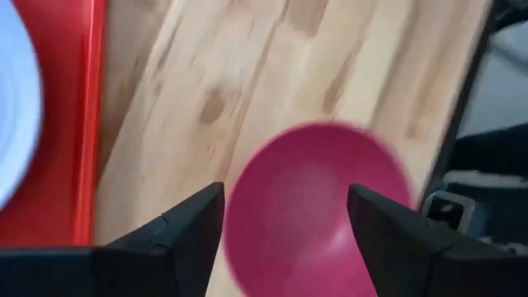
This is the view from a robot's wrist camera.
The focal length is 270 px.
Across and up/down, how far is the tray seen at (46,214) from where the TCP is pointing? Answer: left: 18.6 centimeters and down: 6.4 centimeters
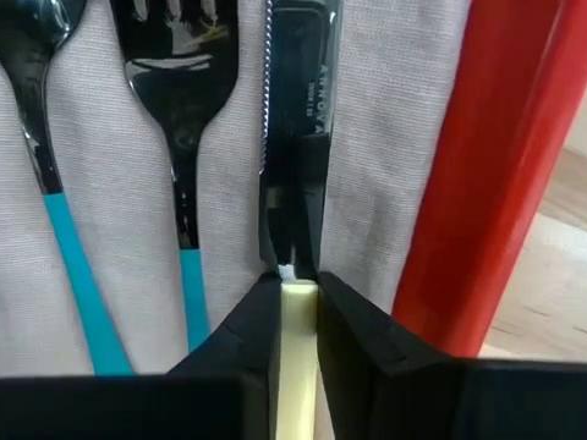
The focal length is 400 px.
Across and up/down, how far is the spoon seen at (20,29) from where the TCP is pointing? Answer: left: 6.2 centimeters and up: 6.5 centimeters
